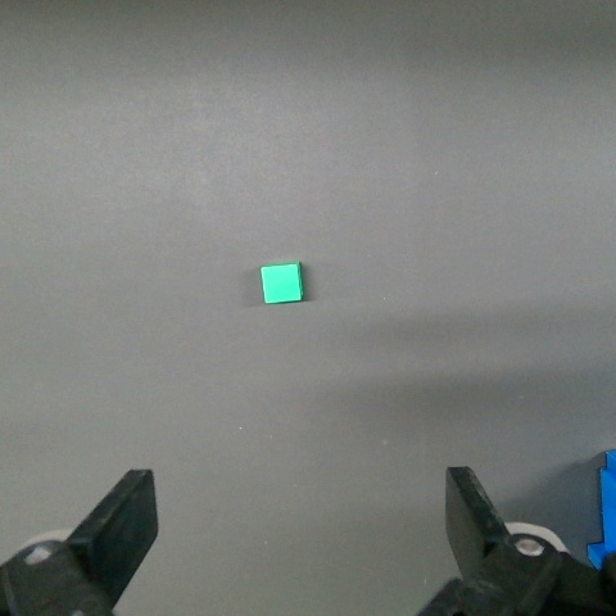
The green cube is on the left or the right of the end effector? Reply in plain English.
Looks like left.
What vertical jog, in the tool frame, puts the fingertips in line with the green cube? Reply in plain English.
7.0 cm up in the wrist view.
